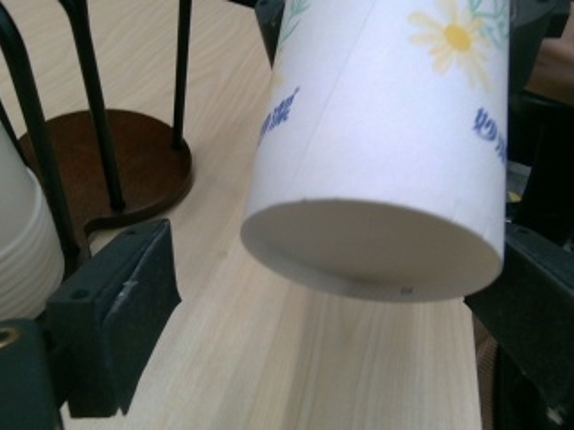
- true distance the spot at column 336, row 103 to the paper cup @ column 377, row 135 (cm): 1.1
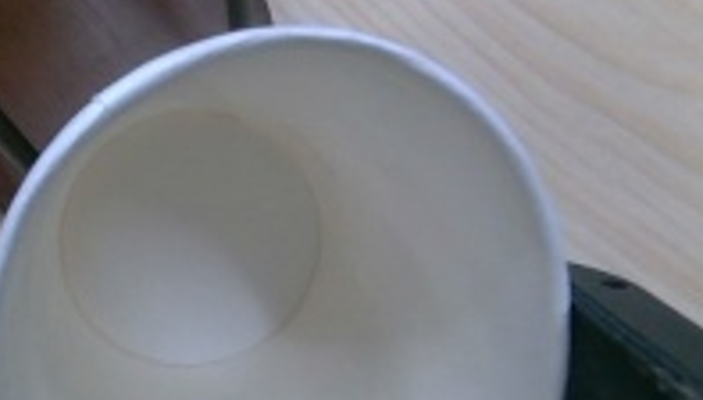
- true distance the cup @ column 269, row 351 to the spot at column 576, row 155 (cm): 12.0
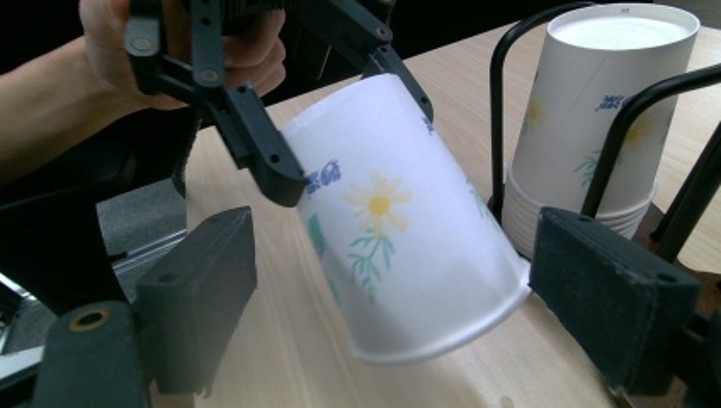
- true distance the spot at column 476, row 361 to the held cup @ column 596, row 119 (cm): 13.1
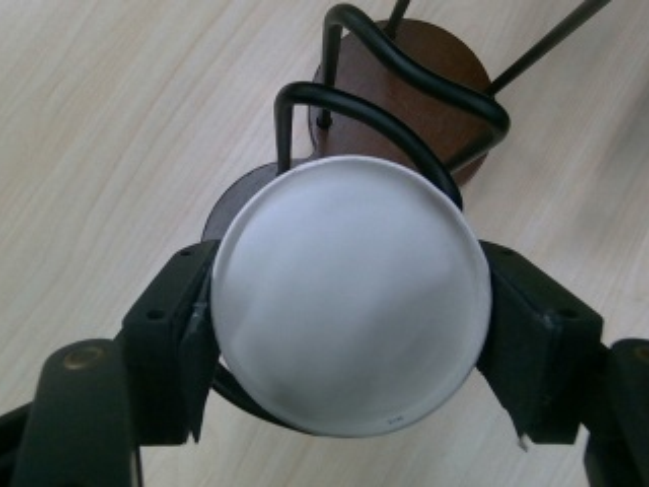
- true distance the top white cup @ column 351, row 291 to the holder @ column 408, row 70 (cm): 7.7
